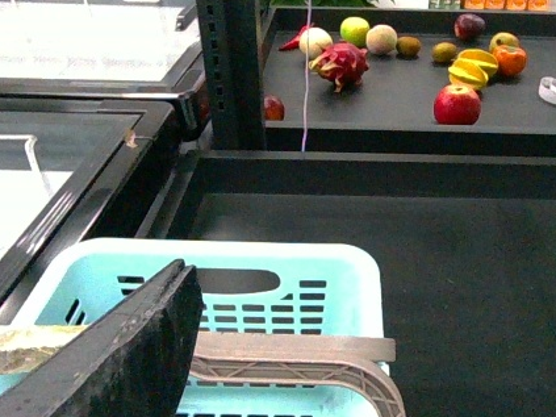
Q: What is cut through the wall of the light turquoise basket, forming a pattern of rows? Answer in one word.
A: slots
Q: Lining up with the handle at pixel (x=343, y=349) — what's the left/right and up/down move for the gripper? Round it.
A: I'd say 1 inch left and 5 inches down.
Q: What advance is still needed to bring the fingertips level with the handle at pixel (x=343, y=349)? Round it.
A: The handle at pixel (x=343, y=349) is 4 inches ahead.
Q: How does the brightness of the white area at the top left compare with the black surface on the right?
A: The white area at the top left is very bright, while the black surface on the right is dark.
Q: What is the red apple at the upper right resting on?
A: The red apple is resting on a dark, flat shelf surface.
